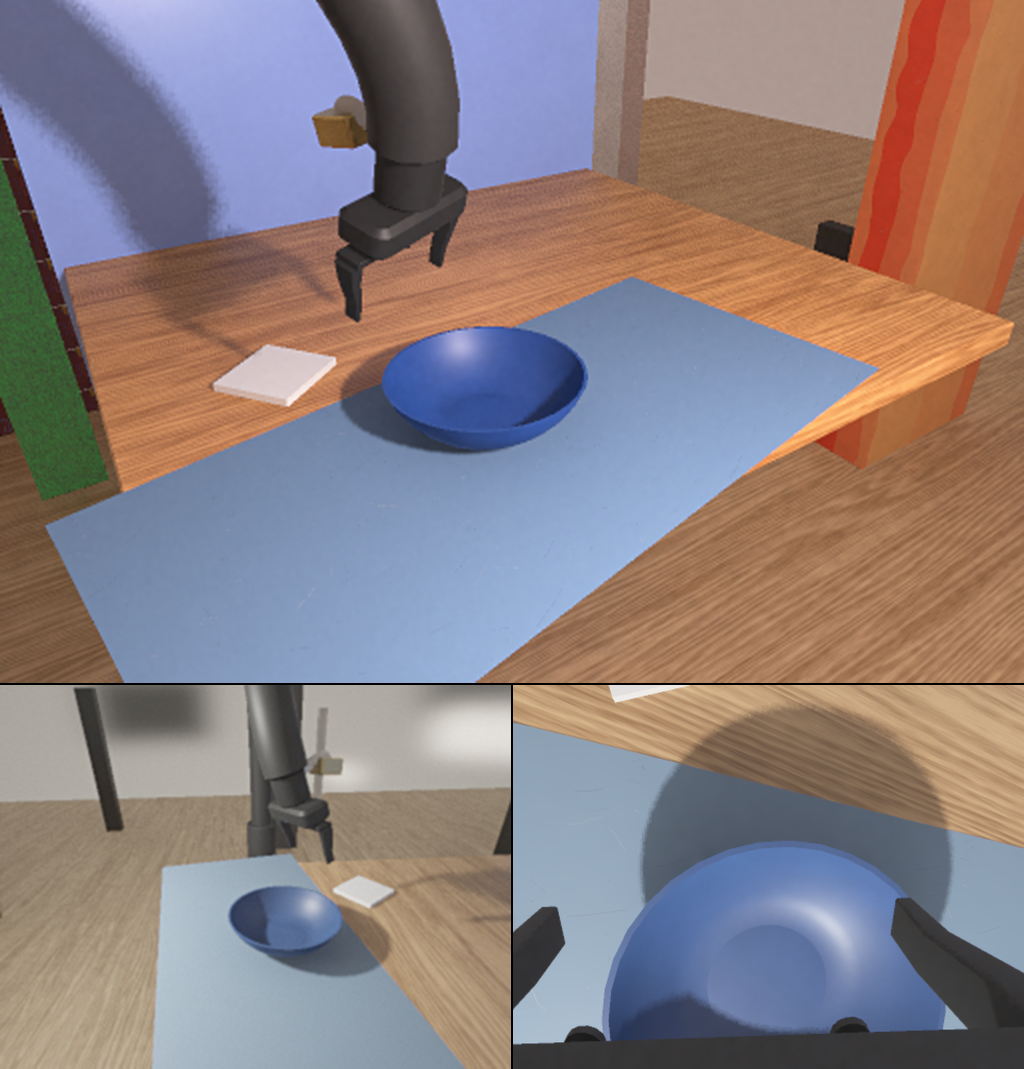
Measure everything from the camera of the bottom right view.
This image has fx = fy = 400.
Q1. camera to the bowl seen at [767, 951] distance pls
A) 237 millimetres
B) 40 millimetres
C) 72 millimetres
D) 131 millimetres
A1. A) 237 millimetres

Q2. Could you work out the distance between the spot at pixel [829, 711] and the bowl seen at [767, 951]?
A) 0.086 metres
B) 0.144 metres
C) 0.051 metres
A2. B) 0.144 metres

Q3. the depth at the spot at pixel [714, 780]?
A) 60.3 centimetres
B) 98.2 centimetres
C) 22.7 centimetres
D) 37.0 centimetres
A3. C) 22.7 centimetres

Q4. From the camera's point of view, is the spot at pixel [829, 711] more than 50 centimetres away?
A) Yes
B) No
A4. B) No

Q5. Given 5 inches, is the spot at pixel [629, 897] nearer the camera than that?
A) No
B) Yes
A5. A) No

